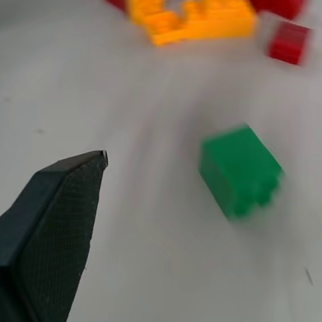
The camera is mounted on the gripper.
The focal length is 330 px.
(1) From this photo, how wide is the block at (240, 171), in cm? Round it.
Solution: 4cm
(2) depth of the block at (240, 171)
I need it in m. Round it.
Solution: 0.17m
